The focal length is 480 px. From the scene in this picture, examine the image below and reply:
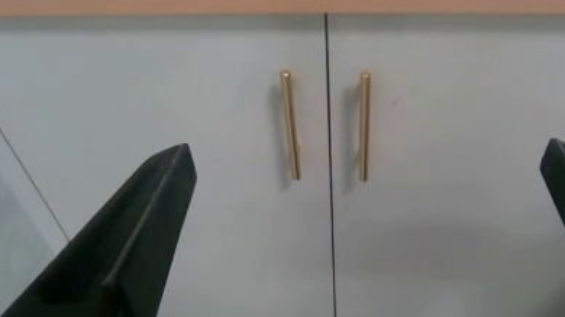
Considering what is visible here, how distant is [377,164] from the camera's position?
0.615 meters

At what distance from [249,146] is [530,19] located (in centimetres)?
35.8

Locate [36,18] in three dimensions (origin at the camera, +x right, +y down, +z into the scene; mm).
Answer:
(-258, -148, 537)

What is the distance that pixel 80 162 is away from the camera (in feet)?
2.237

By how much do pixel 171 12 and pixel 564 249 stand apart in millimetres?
630

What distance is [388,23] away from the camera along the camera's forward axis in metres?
0.483

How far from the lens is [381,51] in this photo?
1.660 feet

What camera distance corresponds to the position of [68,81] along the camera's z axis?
59.2 cm

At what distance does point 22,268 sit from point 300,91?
525 millimetres

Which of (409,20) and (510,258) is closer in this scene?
(409,20)

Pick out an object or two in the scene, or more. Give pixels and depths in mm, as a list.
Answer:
- cabinet doors (483, 172): 596 mm

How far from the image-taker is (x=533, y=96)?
510 millimetres

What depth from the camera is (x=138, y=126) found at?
2.052ft

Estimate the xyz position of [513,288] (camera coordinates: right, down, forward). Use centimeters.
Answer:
(39.2, 22.1, 75.4)

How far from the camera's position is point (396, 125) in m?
0.567

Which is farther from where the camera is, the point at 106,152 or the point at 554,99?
the point at 106,152

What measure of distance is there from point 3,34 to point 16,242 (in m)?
0.337
